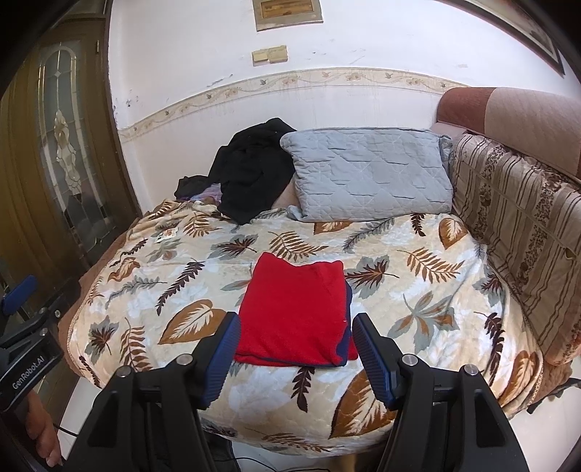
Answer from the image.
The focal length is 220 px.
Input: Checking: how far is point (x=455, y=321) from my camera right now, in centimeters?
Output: The camera is 33.9 centimeters from point (x=455, y=321).
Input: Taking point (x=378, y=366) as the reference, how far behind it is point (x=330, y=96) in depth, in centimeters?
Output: Point (x=330, y=96) is farther by 76.1 centimeters.
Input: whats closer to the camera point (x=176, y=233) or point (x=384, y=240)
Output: Point (x=384, y=240) is nearer.
